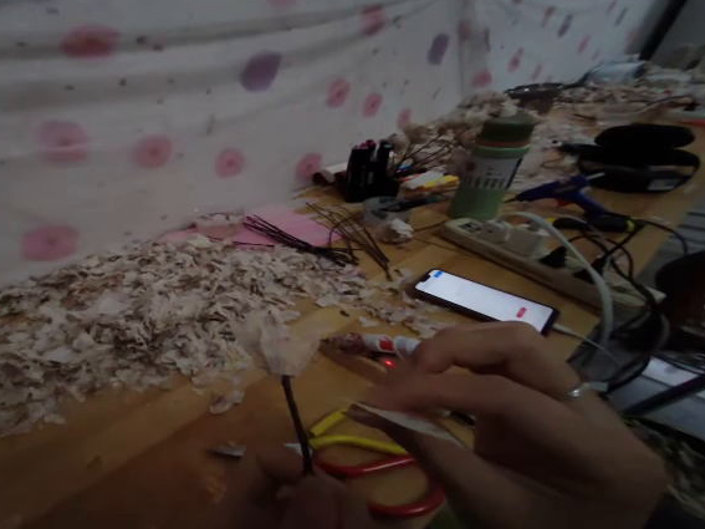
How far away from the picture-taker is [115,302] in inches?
17.97

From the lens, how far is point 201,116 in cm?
59.9

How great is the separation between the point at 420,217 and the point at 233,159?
39.7cm

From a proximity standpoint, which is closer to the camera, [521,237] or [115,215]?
[115,215]

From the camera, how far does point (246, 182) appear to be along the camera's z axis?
30.69 inches

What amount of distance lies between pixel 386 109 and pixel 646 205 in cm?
59.0

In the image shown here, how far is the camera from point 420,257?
70.0cm

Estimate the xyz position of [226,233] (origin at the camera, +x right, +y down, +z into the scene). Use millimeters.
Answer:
(-223, -74, 681)

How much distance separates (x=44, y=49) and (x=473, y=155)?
2.281ft

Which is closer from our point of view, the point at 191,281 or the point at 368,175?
the point at 191,281

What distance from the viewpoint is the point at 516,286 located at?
65.9cm

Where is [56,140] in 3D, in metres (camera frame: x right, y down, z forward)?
(-0.388, -0.224, 0.422)

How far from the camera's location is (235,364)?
1.468 feet

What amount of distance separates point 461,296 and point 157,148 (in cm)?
52.9

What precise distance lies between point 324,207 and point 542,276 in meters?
0.39

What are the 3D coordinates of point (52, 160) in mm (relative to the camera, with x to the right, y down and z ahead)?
(-405, -191, 433)

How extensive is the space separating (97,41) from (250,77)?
0.929 ft

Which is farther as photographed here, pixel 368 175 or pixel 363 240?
pixel 368 175

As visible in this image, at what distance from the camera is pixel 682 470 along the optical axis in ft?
3.24

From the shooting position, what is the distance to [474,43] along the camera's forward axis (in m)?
1.17

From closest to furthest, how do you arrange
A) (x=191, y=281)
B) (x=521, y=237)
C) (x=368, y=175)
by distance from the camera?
(x=191, y=281) < (x=521, y=237) < (x=368, y=175)

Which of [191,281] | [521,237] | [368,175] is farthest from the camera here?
[368,175]

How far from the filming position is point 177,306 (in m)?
0.47
